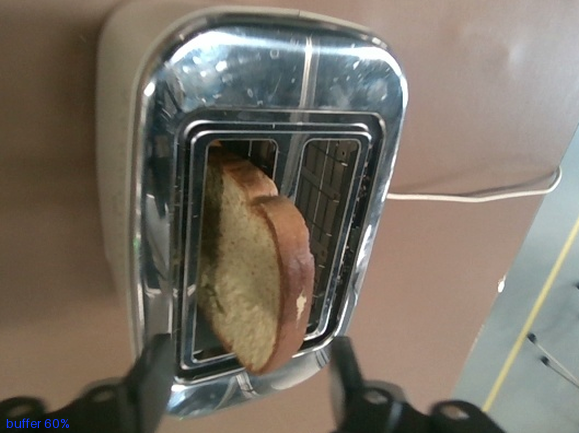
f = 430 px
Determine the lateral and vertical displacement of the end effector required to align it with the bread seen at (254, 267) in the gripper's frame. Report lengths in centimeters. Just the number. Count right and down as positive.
(-0.3, -2.3)
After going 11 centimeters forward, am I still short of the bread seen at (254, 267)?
no
